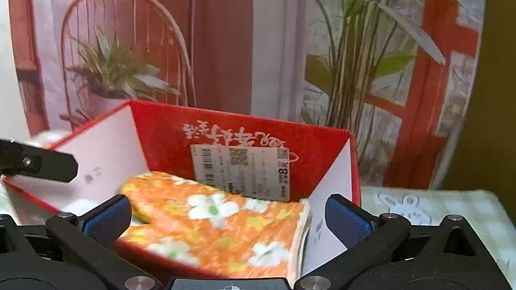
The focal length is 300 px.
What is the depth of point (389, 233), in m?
0.075
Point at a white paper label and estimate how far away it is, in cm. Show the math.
Location: (242, 172)
Edge pixels: (193, 171), (289, 174)
Apparent size = √((289 − 193)² + (174 − 171)²) = 96 px
Real size ≈ 13.2 cm
Distance = focal length × real size ÷ apparent size = 300 × 13.2 ÷ 96 = 41.2 cm
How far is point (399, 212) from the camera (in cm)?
37.6
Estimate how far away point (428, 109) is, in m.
0.424
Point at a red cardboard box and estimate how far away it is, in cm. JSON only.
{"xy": [170, 137], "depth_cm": 40.8}
